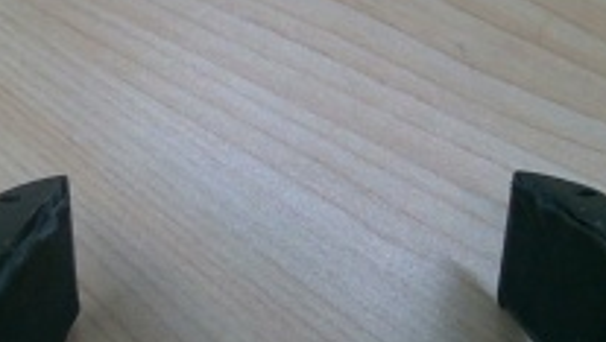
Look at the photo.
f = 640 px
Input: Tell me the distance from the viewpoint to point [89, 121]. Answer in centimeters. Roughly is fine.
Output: 12
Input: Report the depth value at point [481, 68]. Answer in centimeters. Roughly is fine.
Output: 14
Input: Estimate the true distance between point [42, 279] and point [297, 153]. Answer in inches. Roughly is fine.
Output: 2
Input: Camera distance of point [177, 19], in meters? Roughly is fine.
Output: 0.14
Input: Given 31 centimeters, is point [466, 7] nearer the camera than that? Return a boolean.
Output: True
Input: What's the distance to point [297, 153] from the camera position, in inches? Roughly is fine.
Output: 5
